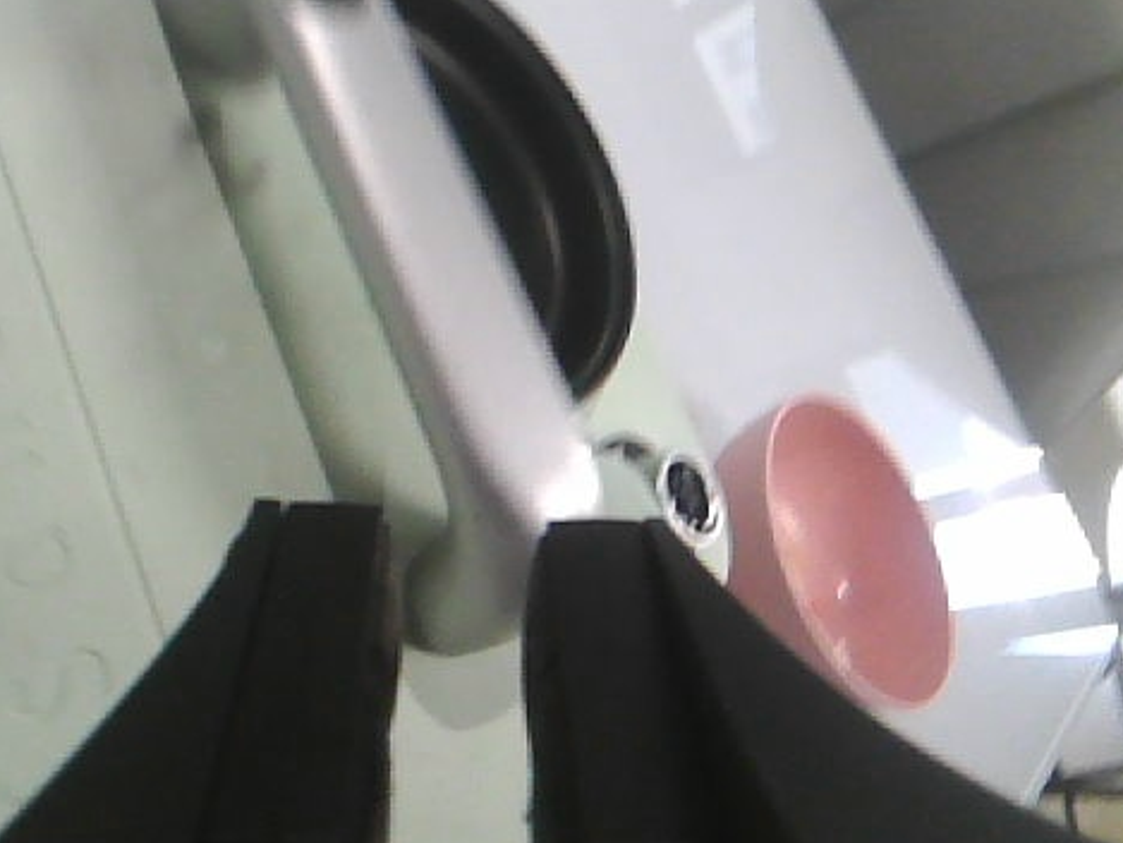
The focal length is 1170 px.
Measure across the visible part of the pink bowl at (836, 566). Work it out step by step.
Physical size ≈ 13.0 cm
Edge pixels: (760, 420), (903, 705)
Size in the image = √((903 − 760)² + (705 − 420)²) = 319 px
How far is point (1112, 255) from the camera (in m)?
0.893
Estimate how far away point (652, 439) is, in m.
0.398
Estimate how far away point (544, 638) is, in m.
0.101
